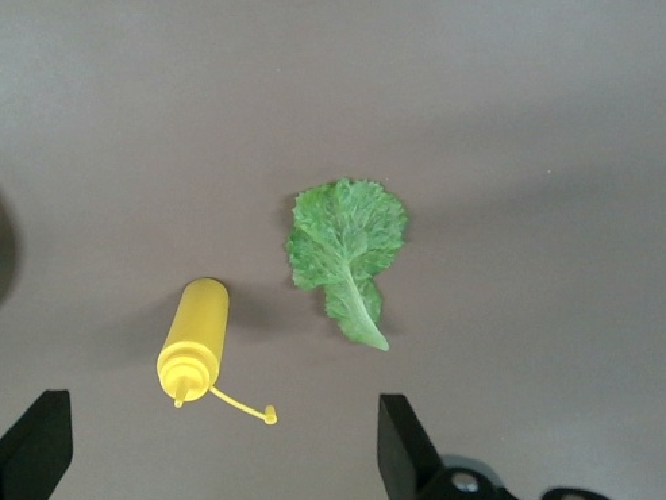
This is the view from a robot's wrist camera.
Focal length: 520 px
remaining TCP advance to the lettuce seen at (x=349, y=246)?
Around 33.1 centimeters
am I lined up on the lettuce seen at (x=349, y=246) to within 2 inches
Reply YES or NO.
NO
